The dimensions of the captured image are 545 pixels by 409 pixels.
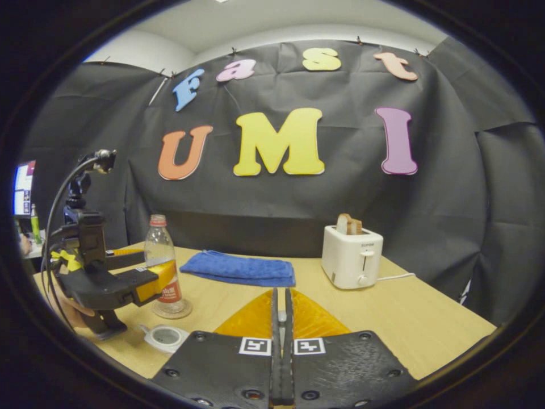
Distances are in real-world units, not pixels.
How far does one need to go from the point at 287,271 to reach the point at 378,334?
33.3cm

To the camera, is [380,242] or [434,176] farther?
[434,176]

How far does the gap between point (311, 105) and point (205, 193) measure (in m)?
0.617

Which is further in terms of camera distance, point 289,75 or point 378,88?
point 289,75

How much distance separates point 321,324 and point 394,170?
62.1 centimetres

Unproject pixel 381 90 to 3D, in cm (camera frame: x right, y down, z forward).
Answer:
(46.0, -57.1, 53.6)

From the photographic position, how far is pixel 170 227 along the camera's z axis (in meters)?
0.782

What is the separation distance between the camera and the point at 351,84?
0.594 meters

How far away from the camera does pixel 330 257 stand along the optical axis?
0.483 meters

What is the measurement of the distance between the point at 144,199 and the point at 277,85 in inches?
37.60

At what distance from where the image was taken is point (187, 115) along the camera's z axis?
0.841 meters

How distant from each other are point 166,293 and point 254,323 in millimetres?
271

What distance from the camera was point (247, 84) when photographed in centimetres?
74.8

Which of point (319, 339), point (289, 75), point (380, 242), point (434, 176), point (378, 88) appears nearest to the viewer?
point (319, 339)

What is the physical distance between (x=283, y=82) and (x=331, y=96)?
26.2 centimetres

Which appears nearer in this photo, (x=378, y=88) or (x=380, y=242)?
(x=380, y=242)

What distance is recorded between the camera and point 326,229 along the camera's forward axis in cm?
55.9

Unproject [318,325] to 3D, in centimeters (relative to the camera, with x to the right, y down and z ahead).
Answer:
(2.4, 7.6, 7.8)

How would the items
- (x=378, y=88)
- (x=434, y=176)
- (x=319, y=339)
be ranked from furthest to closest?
(x=378, y=88) → (x=434, y=176) → (x=319, y=339)

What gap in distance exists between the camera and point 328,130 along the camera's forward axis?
61.7 centimetres

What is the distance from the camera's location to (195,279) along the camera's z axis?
1.504ft

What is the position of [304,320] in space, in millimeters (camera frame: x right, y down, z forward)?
(18, 77, 86)

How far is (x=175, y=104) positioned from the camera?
87.0 centimetres
